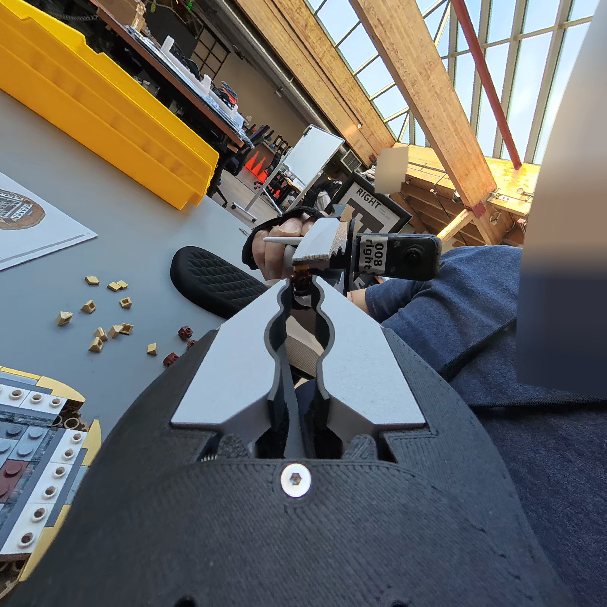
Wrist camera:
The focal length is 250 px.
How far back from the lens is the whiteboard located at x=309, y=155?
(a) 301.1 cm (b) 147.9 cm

(a)

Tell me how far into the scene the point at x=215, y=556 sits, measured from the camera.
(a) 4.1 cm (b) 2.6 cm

(a)

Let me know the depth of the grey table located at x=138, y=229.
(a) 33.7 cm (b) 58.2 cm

(a)

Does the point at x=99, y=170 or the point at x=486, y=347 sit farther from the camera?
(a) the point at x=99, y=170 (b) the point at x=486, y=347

(a)

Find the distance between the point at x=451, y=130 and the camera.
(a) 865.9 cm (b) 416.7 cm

(b)

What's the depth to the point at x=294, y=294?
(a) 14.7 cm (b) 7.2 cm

(a)

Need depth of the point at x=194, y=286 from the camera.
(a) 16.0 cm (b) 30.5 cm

(b)

